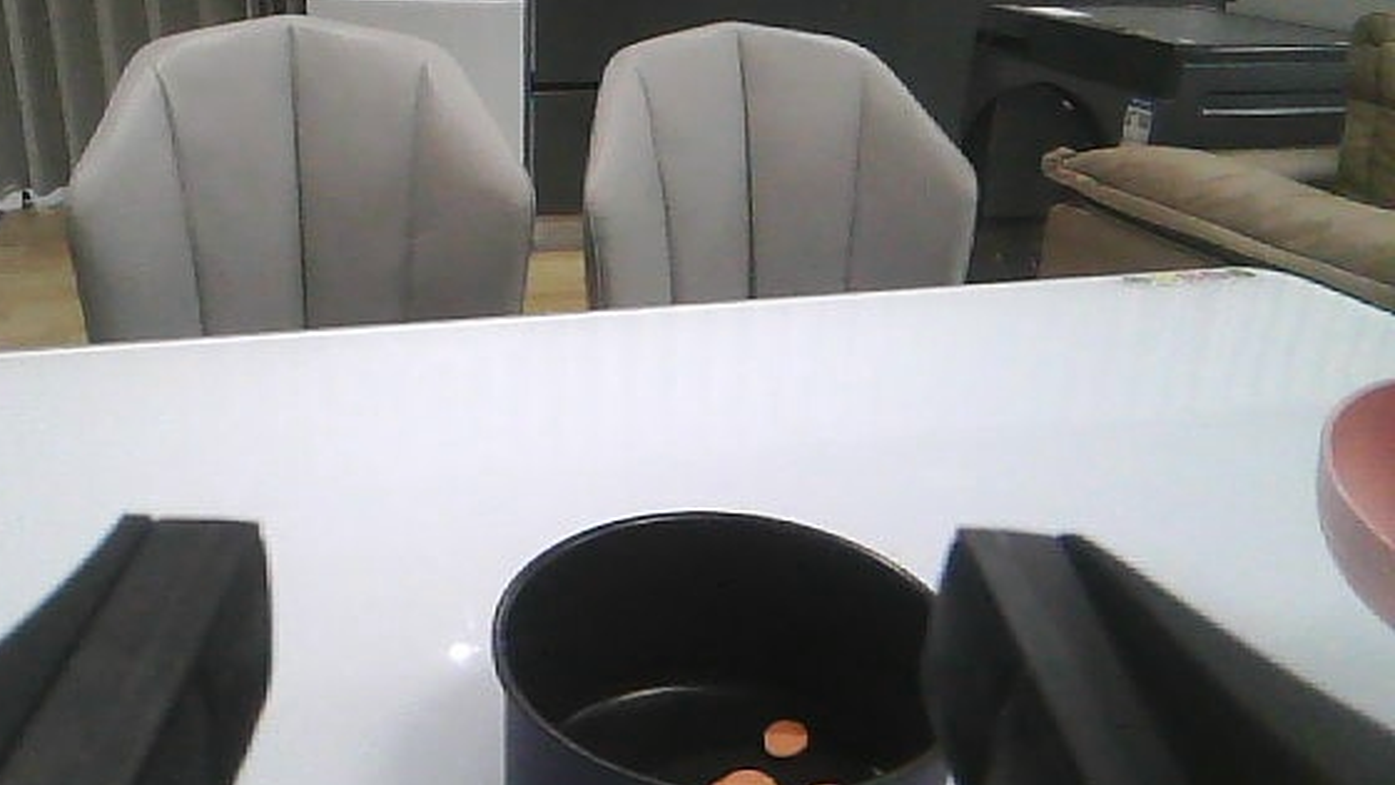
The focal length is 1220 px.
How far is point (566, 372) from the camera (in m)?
0.876
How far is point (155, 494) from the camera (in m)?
0.694
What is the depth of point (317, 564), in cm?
63.1
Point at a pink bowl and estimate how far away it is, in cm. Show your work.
Pixel: (1358, 437)
Edge pixels: (1356, 394), (1356, 591)
Size in pixels = 591 - 394 = 197 px
Real size ≈ 7.5 cm
Depth = focal length · real size / size in pixels = 1220 · 7.5 / 197 = 46.4 cm
